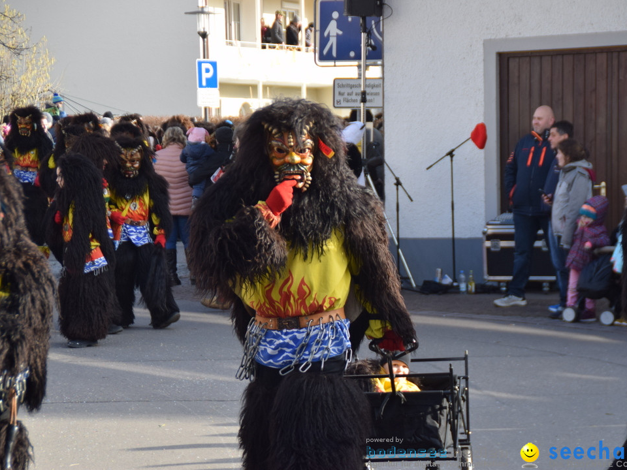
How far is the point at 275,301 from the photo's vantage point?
3560 mm

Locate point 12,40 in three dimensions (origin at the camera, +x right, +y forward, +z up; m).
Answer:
(-9.40, 27.84, 6.06)

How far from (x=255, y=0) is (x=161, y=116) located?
1096cm

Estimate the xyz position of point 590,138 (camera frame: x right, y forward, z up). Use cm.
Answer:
(314, 1008, 110)

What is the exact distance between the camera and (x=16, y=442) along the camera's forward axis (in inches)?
132

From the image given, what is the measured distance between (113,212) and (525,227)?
13.7ft

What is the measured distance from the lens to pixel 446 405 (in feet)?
12.1

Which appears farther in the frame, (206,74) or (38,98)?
(38,98)

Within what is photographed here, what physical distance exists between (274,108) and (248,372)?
1.09 meters

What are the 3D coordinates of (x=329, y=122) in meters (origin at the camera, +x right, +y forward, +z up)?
(0.07, 3.67, 0.46)

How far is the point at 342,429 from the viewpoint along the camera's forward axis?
333cm

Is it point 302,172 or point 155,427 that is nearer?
point 302,172

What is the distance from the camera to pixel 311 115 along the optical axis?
361 centimetres

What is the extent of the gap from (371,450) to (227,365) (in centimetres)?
390

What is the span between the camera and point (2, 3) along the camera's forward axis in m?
34.4

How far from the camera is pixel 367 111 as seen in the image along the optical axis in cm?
1357

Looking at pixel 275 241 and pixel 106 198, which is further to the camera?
pixel 106 198

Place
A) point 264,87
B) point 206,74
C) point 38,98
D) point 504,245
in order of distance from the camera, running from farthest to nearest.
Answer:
point 264,87 > point 38,98 > point 206,74 > point 504,245

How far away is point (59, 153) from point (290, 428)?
687 centimetres

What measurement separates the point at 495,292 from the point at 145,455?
19.8 feet

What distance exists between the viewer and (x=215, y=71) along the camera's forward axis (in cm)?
1695

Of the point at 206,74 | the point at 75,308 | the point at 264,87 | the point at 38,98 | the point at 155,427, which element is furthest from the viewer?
the point at 264,87

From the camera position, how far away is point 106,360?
7570mm
